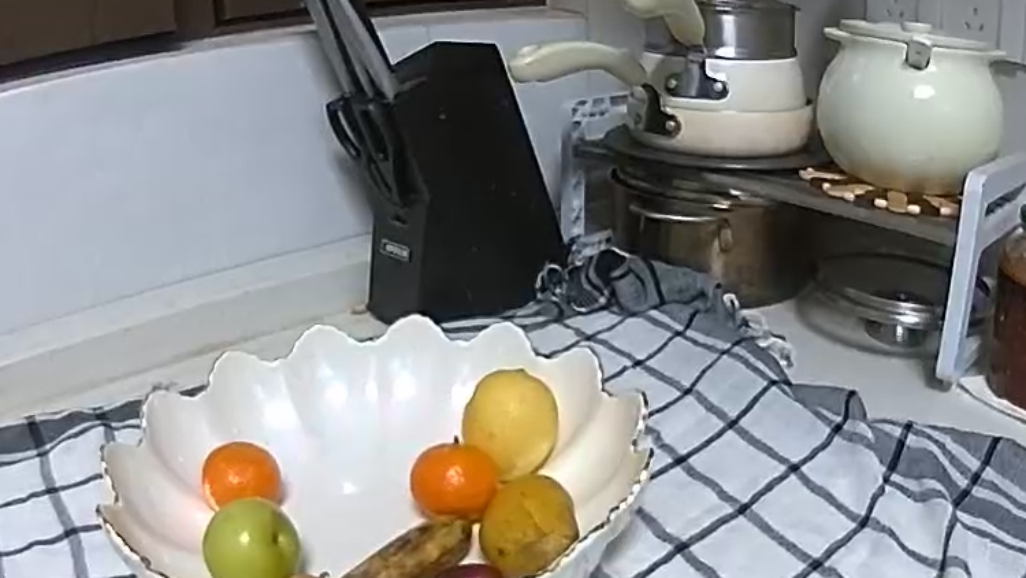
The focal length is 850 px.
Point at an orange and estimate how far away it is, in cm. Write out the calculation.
Location: (452, 480)
Edges: (411, 478), (497, 482)
Span in the image = √((497 − 411)² + (482 − 478)²) = 86 px
Physical span ≈ 4.6 cm
Depth = focal length × physical span ÷ span in the image = 850 × 4.6 ÷ 86 = 45.5 cm
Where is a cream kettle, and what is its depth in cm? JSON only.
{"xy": [909, 108], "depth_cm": 56.7}
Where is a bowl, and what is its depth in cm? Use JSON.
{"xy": [346, 411], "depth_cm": 52.6}
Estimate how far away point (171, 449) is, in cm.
45.3
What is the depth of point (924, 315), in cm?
60.6
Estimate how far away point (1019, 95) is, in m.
0.614
